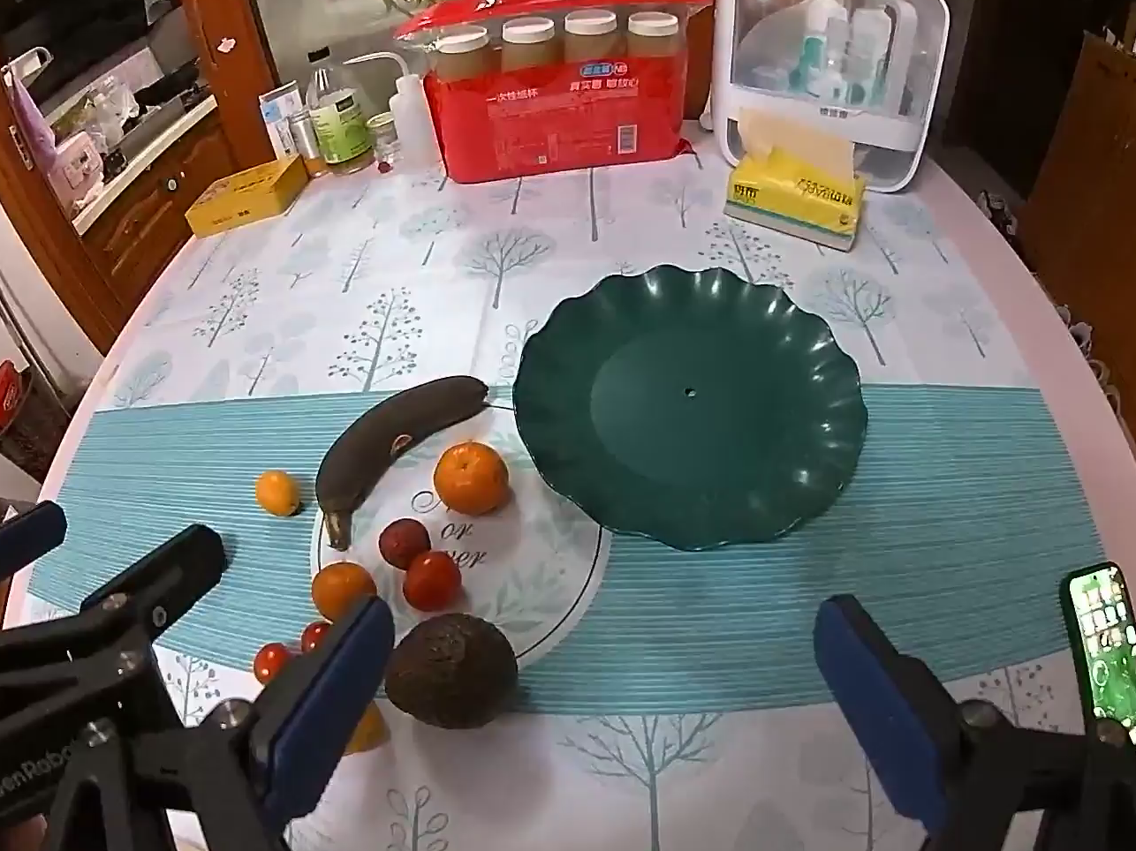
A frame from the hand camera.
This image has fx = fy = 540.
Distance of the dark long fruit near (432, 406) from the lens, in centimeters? From the viewpoint of this photo, the dark long fruit near (432, 406) is 35.9 cm away.
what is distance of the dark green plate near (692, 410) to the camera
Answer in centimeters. Seen from the camera, the dark green plate near (692, 410) lies at a depth of 36.9 cm.
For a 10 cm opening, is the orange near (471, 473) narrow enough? yes
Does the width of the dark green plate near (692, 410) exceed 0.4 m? no
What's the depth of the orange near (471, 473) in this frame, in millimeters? The depth of the orange near (471, 473) is 316 mm.
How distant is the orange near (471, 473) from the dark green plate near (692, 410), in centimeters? Measured point to point, the dark green plate near (692, 410) and the orange near (471, 473) are 15.5 cm apart.
